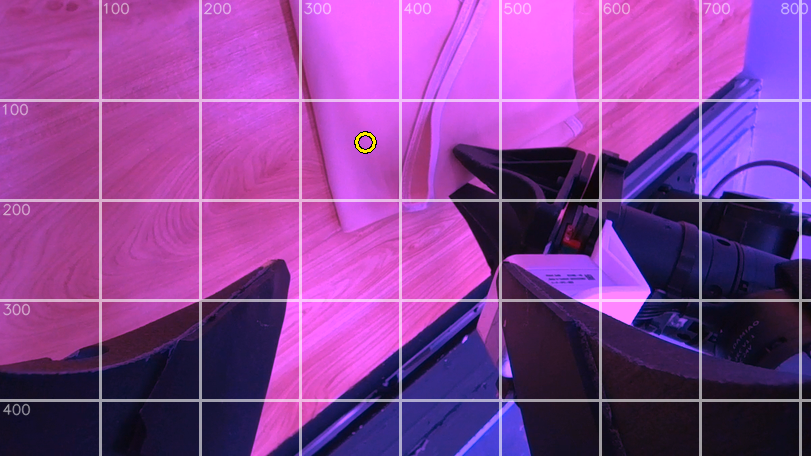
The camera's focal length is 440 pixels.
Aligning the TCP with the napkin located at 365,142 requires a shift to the left.
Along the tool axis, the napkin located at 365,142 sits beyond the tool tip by 0.12m.
